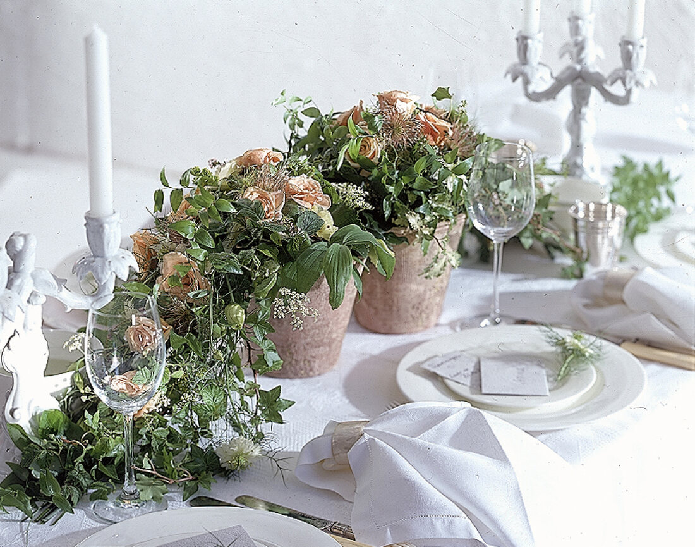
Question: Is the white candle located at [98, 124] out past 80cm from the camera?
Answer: yep

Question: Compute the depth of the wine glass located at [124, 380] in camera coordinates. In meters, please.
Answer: 1.116

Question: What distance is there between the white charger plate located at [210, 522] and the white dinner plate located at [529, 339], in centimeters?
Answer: 56.3

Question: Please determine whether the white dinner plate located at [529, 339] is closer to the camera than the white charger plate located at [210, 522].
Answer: nope

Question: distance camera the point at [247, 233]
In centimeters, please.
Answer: 126.2

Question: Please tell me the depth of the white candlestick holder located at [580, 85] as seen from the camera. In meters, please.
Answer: 2.049

